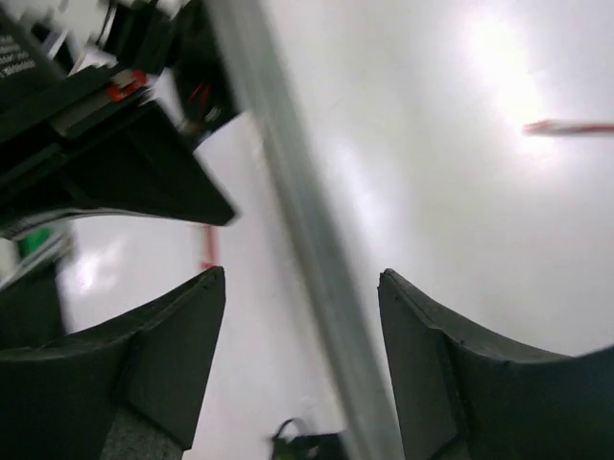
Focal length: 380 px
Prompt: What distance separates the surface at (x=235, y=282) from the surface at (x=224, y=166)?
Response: 15.8cm

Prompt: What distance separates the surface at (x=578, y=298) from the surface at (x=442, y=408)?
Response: 30.0cm

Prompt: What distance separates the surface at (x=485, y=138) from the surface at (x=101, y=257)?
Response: 67.9cm

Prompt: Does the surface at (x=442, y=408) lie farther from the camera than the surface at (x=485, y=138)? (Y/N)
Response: N

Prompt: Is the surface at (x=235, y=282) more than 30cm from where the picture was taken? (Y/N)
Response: Y

